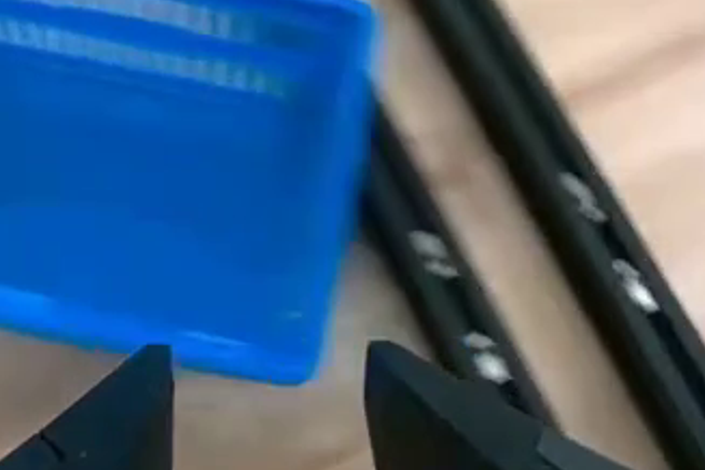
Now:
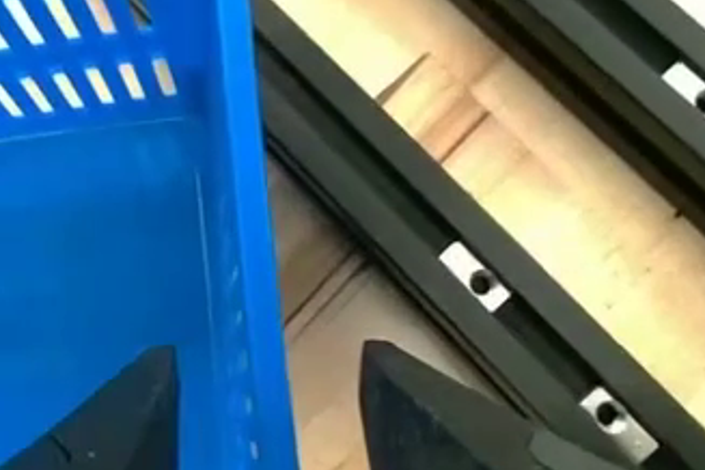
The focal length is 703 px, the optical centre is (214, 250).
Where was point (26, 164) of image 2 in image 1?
[178, 110]
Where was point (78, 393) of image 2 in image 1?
[169, 258]
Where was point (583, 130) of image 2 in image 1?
[516, 201]
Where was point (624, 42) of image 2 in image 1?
[554, 158]
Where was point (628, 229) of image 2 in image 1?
[525, 265]
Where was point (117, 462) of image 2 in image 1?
on the gripper
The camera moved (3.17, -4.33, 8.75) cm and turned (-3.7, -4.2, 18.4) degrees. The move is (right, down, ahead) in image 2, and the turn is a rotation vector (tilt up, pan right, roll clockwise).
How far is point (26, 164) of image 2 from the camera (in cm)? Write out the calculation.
In image 1: (178, 110)
Lens distortion: small
Without the rotation = (178, 110) rotated by (3.7, 4.2, -18.4) degrees = (178, 74)
Parallax in x = 178 - 26 = 152 px
Pixels from centre = 178 - 214 = -36 px
Depth = (focal length * move right - pixels from centre * move ahead) / parallax = (703 * 3.17 - (-36) * 8.75) / 152 = (2228.51 - (-315)) / 152 = 2543.51 / 152 = 16.7 cm
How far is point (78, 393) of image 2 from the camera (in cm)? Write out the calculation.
In image 1: (169, 258)
Lens distortion: small
Without the rotation = (169, 258) rotated by (3.7, 4.2, -18.4) degrees = (217, 219)
Parallax in y = 219 - 393 = -174 px
Pixels from centre = 219 - 250 = -31 px
Depth = (focal length * move down - pixels from centre * move ahead) / parallax = (703 * (-4.33) - (-31) * 8.75) / (-174) = (-3043.99 - (-271.25)) / (-174) = -2772.74 / (-174) = 15.9 cm
